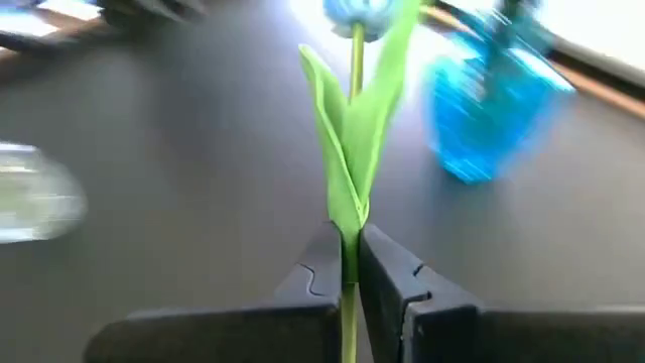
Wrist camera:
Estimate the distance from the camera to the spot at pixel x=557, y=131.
11.3 inches
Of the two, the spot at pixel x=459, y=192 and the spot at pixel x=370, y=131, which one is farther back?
The spot at pixel x=459, y=192
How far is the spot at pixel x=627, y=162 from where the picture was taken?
10.2 inches
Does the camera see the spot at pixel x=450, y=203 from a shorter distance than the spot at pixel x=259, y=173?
Yes
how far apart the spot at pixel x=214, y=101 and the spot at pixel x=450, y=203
10.9 inches
